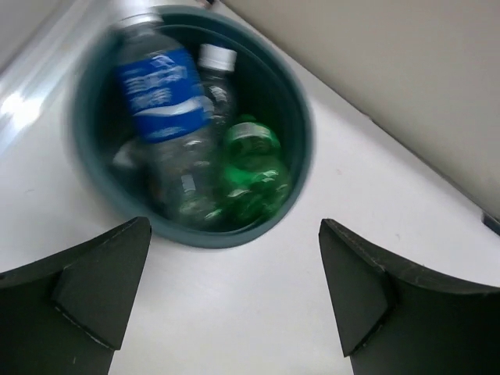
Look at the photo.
### Could you tell me the width of the white-red-blue label located at [164, 90]? Give it in centimeters. Round it. Use a full sentence.
The real-world width of the white-red-blue label located at [164, 90] is close to 7cm.

### Distance of the bottle located at [216, 62] relative to the white-red-blue label located at [164, 90]? Give it in centimeters. Round it. Use a full sentence.
A string stretched from the white-red-blue label located at [164, 90] to the bottle located at [216, 62] would measure 9cm.

### Camera distance of the bottle located at [216, 62]? Give it in centimeters. Round it. Use a full sentence.
The scene depth at the bottle located at [216, 62] is 32cm.

### So how far away from us is the white-red-blue label located at [164, 90] in this picture? Give it in centimeters. Round it. Use a full sentence.
Looking through the camera, the white-red-blue label located at [164, 90] is about 26cm away.

